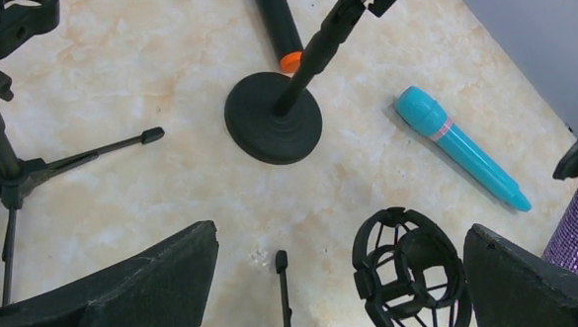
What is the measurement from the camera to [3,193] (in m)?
0.33

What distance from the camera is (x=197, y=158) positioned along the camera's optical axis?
439 mm

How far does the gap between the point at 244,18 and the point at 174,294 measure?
46.7 centimetres

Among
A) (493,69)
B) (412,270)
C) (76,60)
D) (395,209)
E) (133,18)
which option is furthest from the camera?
(493,69)

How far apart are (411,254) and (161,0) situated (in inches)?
15.74

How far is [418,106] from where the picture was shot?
522mm

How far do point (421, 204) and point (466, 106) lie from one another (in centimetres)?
19.9

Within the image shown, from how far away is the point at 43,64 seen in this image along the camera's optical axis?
0.42 m

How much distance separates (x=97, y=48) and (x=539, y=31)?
0.69 metres

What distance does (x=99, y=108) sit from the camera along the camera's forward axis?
427mm

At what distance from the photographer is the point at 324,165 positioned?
48.7 centimetres

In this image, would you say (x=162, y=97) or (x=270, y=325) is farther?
(x=162, y=97)

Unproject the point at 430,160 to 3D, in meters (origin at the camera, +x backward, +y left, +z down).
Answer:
(-0.546, -0.186, -0.004)

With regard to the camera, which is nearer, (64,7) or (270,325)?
(270,325)

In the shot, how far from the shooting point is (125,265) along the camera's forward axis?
10.8 cm

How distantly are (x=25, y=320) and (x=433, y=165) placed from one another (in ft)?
1.73

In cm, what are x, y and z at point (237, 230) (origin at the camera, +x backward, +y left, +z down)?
(-42.3, 4.9, 6.6)

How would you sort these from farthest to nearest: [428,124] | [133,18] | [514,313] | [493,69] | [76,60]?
[493,69], [428,124], [133,18], [76,60], [514,313]

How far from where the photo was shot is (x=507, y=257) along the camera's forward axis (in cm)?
10.4

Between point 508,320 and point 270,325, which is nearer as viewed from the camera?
point 508,320

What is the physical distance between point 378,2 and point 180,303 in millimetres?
251

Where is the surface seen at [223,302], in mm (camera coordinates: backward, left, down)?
(-391, 58, 127)

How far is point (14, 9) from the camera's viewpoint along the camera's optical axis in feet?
0.77
